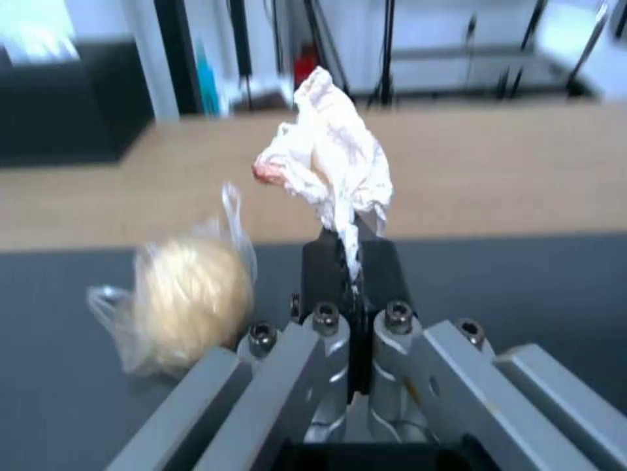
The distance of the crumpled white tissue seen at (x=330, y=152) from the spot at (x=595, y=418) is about 99 mm.
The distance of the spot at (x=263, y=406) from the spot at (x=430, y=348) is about 42 mm.
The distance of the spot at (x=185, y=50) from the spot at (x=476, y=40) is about 2664 mm.
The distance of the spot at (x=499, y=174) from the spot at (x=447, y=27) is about 2566 mm.
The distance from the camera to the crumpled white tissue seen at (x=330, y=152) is 130 mm.
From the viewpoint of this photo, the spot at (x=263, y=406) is 65 mm away.
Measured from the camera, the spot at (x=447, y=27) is 2532 mm away.
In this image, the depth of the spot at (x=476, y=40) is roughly 2571 mm.
